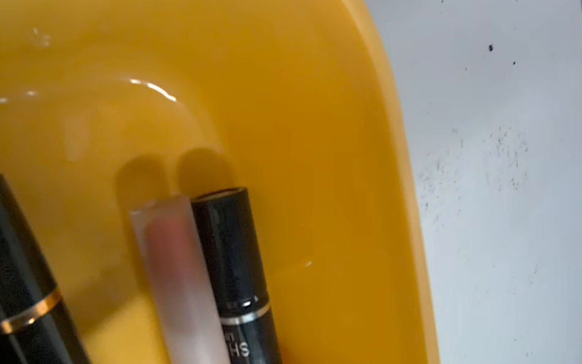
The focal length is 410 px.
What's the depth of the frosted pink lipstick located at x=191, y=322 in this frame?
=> Approximately 0.120 metres.
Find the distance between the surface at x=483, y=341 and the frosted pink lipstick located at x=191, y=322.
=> Approximately 0.243 metres.
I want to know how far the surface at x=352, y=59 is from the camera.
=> Approximately 0.102 metres.
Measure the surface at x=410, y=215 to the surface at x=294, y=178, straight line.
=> Approximately 0.034 metres.
